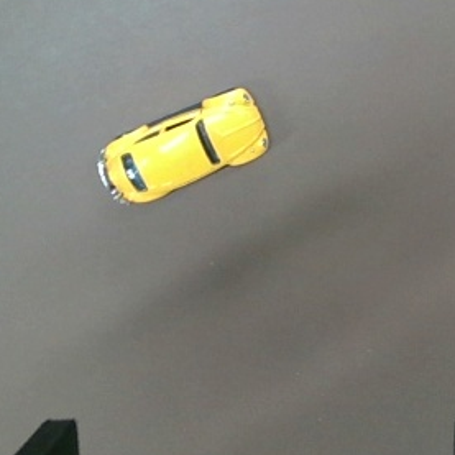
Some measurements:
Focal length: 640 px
Depth estimate for the car at column 186, row 147, please. The camera is 39.1 centimetres from the car at column 186, row 147.
What's the end-to-end length of the car at column 186, row 147? I make the car at column 186, row 147 about 11.3 centimetres.
width of the car at column 186, row 147? 4.4 centimetres, roughly.
